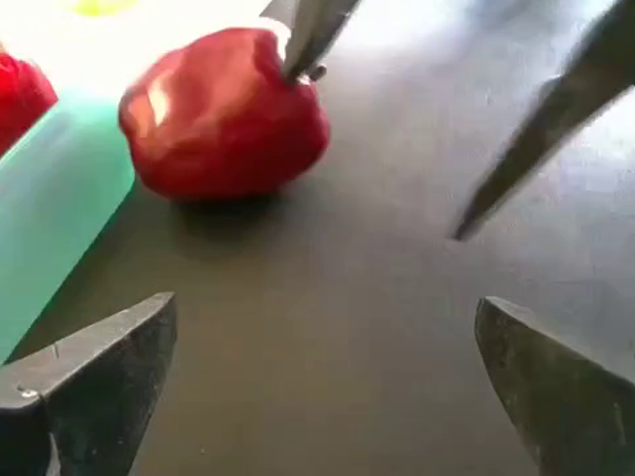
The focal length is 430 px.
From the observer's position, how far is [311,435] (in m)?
0.148

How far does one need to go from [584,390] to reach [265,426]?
10.5 centimetres

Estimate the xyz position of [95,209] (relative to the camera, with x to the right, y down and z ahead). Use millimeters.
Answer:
(-97, -12, 181)

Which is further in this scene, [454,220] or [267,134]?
[454,220]

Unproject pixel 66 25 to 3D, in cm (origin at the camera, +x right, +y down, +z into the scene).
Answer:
(-15.7, -13.3, 25.8)

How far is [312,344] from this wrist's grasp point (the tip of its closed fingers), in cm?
5.9

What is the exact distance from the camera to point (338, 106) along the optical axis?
0.233 metres

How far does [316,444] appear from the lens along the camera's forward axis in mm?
147

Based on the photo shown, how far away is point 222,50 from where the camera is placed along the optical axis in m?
0.157

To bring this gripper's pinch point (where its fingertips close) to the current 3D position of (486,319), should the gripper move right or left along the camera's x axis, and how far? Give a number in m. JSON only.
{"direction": "right", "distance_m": 0.039}

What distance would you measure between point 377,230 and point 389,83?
0.098 m

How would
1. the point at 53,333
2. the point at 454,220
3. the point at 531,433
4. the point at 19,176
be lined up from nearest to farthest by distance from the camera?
the point at 531,433 → the point at 19,176 → the point at 53,333 → the point at 454,220

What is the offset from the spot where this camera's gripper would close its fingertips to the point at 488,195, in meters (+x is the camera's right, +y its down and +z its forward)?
(0.047, -0.033, 0.017)

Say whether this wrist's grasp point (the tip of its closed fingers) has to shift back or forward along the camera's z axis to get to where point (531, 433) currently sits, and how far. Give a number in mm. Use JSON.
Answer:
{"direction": "back", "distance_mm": 20}

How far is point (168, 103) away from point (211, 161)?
1.04 inches

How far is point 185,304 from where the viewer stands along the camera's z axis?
0.566 feet

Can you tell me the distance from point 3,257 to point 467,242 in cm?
18.0

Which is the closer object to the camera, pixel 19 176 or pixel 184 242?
pixel 19 176

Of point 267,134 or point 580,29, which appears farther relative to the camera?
point 580,29

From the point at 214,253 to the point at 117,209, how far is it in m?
0.054

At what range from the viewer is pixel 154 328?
0.292 feet

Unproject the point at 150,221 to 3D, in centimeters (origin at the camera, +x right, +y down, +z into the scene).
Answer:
(-7.7, -0.8, 19.3)

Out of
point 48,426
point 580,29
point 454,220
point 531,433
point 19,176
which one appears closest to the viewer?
point 48,426

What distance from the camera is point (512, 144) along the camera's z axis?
12.1 cm

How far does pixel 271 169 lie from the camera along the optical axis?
6.93 inches

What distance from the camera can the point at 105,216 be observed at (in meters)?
0.189

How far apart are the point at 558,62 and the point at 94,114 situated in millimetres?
248
